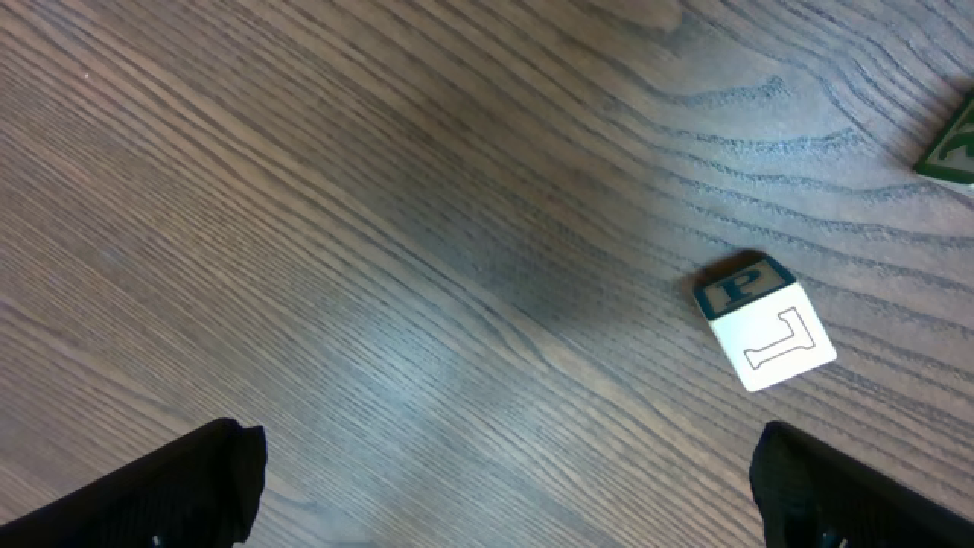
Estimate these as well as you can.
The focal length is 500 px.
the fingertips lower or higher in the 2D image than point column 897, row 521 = higher
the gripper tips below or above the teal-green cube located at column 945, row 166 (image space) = below
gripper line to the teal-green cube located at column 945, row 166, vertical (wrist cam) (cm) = 3.7 up
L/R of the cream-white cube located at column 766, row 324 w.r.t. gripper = right
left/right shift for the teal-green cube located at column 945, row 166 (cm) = 13.6 right
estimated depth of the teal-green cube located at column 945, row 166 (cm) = 14.5
